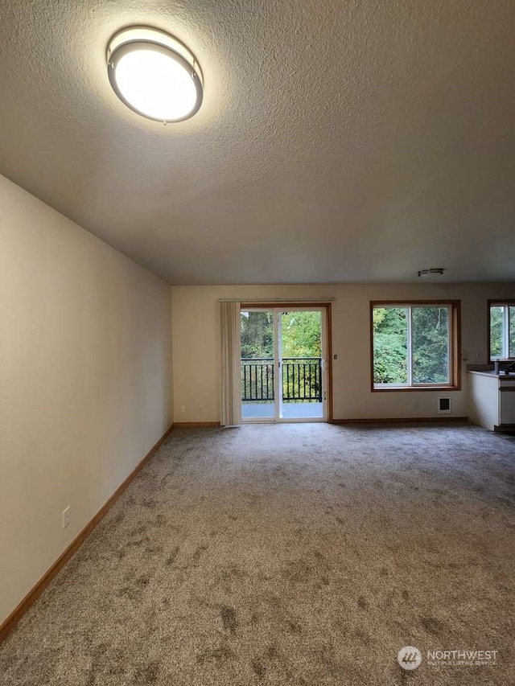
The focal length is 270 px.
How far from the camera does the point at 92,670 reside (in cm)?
115

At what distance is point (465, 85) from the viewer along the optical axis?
33.5 inches

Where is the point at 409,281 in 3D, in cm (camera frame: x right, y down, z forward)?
(237, -96, 423)

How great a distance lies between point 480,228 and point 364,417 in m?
3.17

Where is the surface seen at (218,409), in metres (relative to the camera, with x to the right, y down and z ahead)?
(-0.63, 1.08, 4.39)

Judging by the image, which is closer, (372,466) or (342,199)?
(342,199)

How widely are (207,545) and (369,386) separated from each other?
11.4 ft

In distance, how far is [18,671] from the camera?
1.16 meters

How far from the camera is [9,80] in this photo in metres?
0.81

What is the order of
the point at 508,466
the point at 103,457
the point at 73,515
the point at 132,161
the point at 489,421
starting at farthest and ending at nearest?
the point at 489,421 > the point at 508,466 > the point at 103,457 > the point at 73,515 > the point at 132,161

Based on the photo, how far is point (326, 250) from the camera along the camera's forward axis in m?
2.56

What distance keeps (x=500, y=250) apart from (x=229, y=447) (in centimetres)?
365

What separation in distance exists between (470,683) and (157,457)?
296 centimetres

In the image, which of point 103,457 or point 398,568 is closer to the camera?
point 398,568

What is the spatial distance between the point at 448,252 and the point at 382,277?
118cm

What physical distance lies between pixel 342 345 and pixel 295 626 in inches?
142

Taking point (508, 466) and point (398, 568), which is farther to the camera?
point (508, 466)

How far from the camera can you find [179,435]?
3.95 metres

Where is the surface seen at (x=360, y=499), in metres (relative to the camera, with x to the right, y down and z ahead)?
(0.89, 1.37, 2.36)

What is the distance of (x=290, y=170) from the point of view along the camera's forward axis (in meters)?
1.28

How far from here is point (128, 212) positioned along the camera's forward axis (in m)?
1.74

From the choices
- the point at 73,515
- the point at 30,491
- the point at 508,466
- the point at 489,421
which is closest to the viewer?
the point at 30,491

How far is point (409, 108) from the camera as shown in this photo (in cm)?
93
